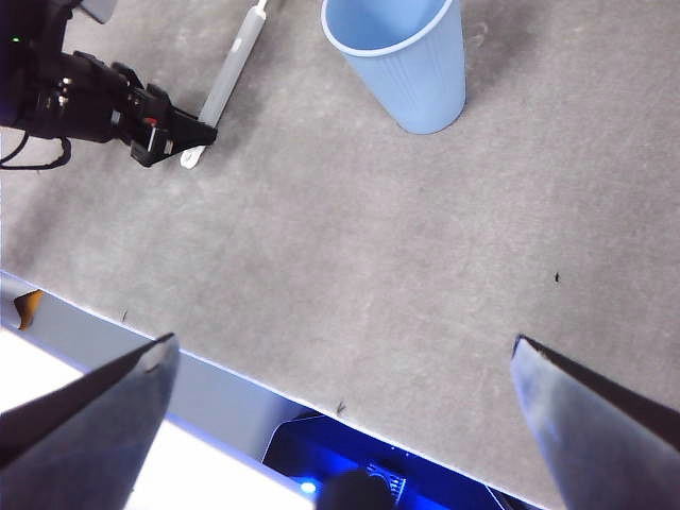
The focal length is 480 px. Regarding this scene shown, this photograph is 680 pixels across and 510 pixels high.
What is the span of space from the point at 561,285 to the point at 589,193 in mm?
62

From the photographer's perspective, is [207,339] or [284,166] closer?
[207,339]

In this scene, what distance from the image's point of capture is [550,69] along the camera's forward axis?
33.9 centimetres

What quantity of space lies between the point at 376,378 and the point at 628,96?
0.247m

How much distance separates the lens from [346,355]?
0.329 meters

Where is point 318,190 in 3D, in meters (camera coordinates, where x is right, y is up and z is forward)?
(-0.024, 0.050, 0.383)

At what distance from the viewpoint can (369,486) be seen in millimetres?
245

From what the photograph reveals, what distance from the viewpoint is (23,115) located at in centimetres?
32.5

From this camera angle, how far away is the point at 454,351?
303 mm

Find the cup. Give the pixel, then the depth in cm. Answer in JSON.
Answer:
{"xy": [403, 58], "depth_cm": 26.7}

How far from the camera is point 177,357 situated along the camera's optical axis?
128mm

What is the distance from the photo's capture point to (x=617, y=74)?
319 mm

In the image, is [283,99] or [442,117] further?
[283,99]

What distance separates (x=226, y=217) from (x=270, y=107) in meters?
0.108

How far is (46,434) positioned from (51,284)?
1.489 ft

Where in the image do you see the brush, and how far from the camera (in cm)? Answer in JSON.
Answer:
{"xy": [228, 74], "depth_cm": 45.1}

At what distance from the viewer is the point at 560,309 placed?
0.944ft

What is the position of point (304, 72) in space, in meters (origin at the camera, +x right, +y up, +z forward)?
(-0.039, 0.162, 0.429)

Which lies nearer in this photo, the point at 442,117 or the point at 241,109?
the point at 442,117
